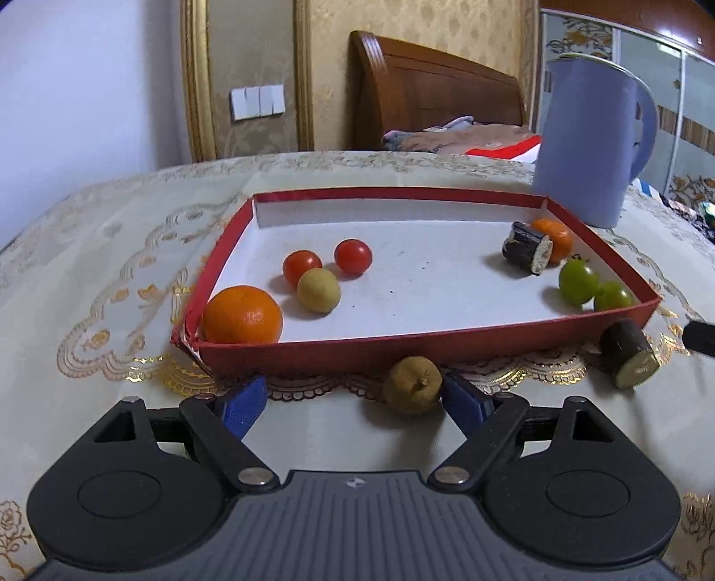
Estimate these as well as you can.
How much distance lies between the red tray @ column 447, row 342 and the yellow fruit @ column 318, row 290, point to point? 8.5 centimeters
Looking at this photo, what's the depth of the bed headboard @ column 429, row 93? 126.5 centimeters
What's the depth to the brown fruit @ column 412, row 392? 14.4 centimeters
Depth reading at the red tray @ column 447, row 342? 16.1 centimeters
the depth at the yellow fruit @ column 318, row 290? 20.5 centimeters
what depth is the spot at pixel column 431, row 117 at 131.3 centimeters
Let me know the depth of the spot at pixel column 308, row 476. 6.0 centimeters
